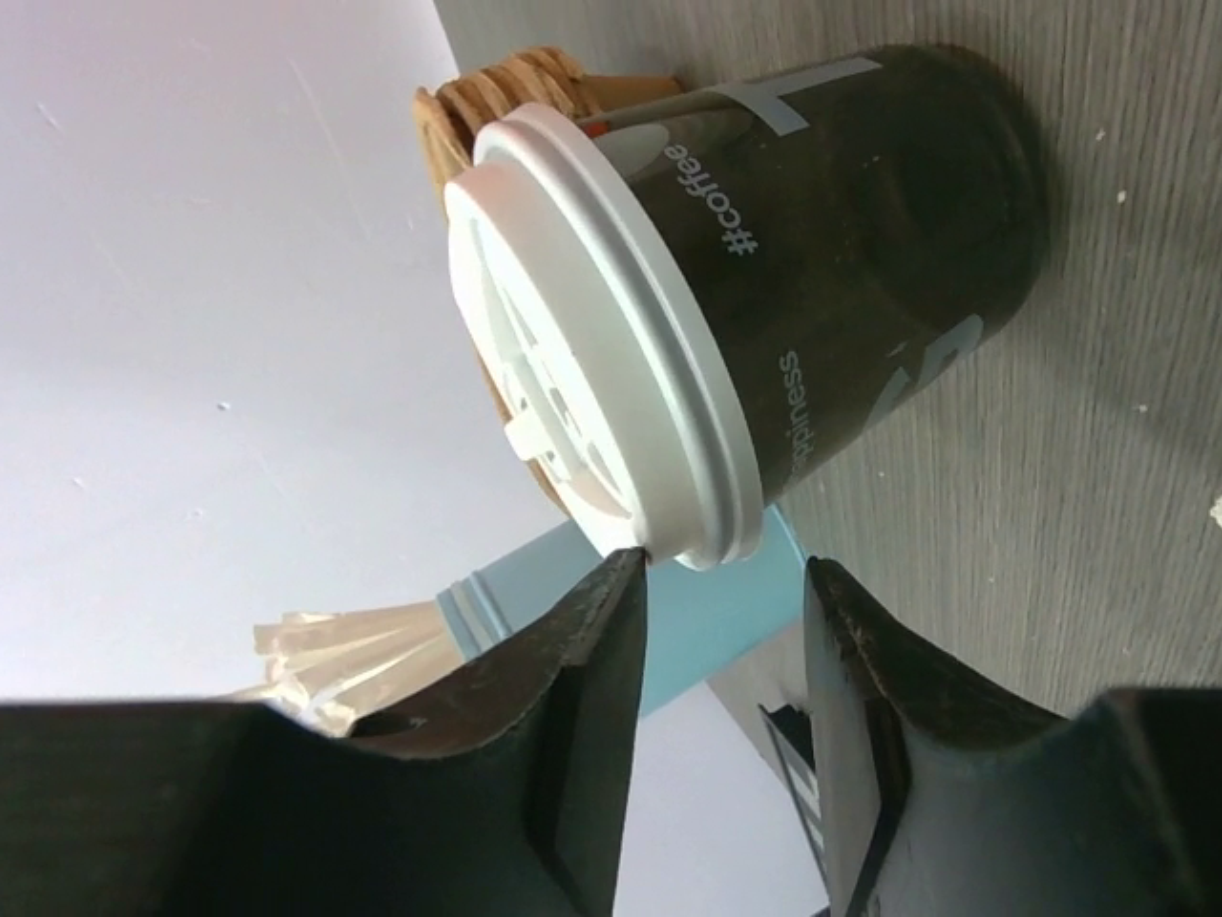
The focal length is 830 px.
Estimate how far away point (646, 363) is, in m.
0.118
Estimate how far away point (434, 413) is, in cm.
66.3
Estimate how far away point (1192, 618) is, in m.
0.189
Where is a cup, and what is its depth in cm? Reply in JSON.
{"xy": [745, 249], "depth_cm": 12.4}
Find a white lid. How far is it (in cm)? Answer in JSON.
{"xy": [587, 325], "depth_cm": 11.6}
